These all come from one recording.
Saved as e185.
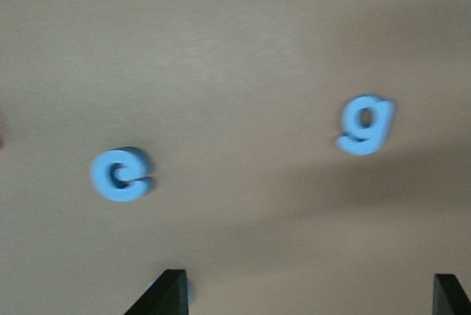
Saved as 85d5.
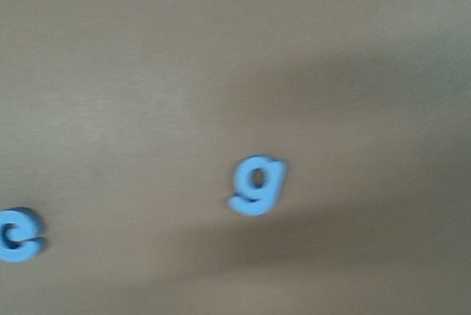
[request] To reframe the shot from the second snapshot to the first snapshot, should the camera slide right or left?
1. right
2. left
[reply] 2.
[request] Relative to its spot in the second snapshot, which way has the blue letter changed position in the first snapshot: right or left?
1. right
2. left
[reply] 1.
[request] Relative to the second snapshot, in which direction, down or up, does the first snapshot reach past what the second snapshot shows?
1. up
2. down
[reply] 2.
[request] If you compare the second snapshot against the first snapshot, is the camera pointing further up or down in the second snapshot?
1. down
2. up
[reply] 2.
